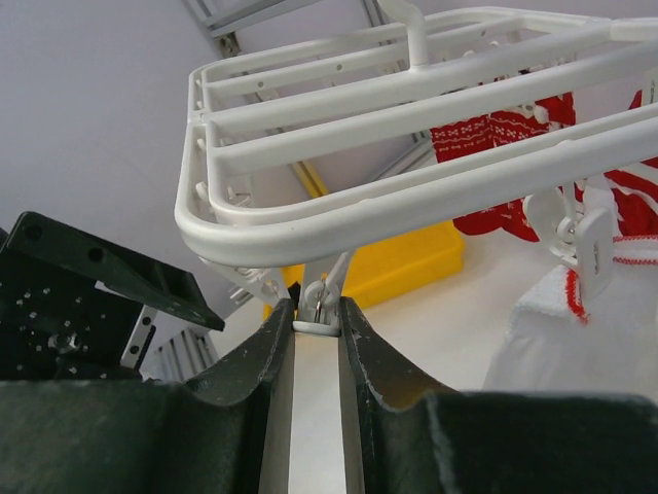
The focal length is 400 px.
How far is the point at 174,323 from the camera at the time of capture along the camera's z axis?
914 millimetres

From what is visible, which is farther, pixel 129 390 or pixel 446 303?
pixel 446 303

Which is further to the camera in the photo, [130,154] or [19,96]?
[130,154]

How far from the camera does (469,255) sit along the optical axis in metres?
0.70

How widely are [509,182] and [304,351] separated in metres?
0.63

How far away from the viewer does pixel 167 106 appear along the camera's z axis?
737mm

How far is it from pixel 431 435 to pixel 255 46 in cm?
85.2

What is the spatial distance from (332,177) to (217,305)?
406 millimetres

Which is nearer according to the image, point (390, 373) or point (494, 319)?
point (390, 373)

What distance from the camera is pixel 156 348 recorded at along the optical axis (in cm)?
91.7

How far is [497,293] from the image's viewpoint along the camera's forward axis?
2.041 feet

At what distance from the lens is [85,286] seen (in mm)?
236

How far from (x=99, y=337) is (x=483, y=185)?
0.24 metres

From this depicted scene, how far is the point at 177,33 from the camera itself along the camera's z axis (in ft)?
2.30

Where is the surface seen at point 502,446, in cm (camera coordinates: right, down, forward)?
(1.4, 1.6, 3.2)

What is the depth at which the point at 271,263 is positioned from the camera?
118 millimetres

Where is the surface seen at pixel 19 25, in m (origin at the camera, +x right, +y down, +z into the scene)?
(-0.468, -0.340, 0.604)

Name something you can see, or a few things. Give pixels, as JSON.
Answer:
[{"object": "hanger", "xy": [411, 209]}]
